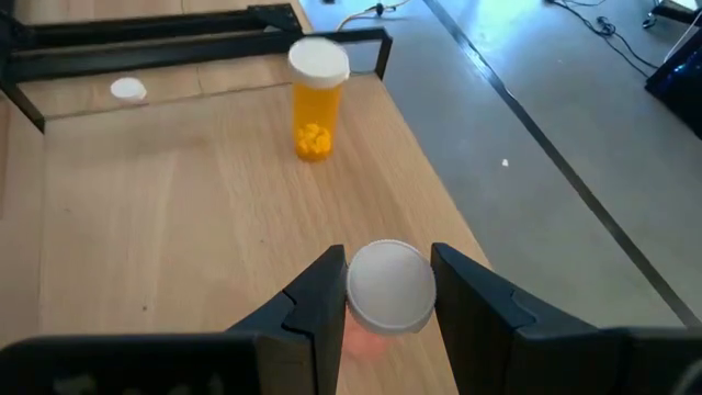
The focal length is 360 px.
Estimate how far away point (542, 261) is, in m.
1.345
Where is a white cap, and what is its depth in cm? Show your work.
Position in the image: (391, 284)
Opposite edges: (391, 240), (391, 334)
Span in the image = 334 - 240 = 94 px
Actual span ≈ 2.6 cm
Depth = focal length * actual span / span in the image = 360 * 2.6 / 94 = 10.0 cm
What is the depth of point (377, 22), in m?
1.994
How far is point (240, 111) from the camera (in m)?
0.210
